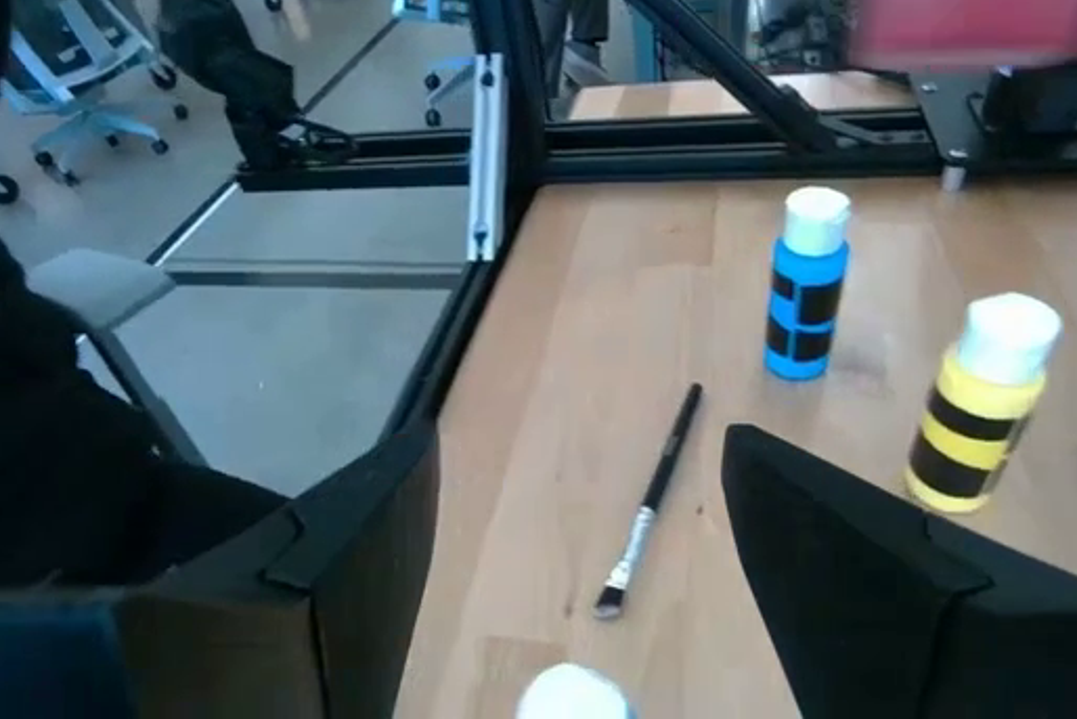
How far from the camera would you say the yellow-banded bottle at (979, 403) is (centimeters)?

24.7 cm

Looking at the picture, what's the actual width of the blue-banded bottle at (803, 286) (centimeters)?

3.2 cm

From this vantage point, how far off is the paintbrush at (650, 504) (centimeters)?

31.2 cm

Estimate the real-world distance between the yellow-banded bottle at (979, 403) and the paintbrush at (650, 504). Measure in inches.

5.4 in

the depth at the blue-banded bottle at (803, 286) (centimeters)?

32.0 cm

